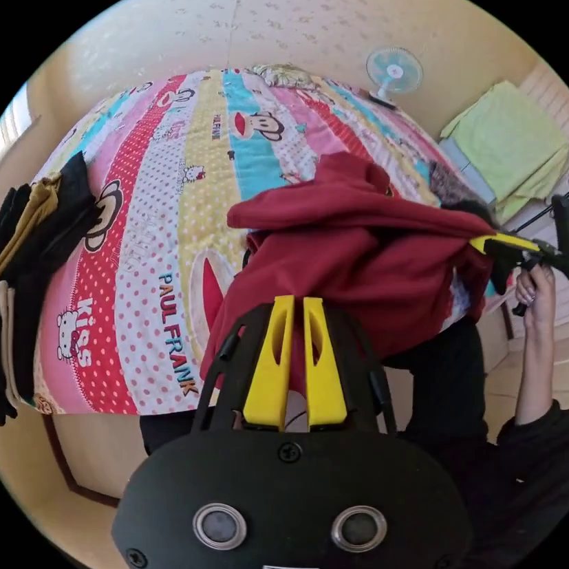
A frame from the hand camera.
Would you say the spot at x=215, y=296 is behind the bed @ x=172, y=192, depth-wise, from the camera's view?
No
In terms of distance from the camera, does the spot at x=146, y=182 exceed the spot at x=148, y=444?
Yes
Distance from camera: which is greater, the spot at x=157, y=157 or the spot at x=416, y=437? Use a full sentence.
Of the spot at x=157, y=157 and the spot at x=416, y=437, the more remote from the camera is the spot at x=157, y=157.
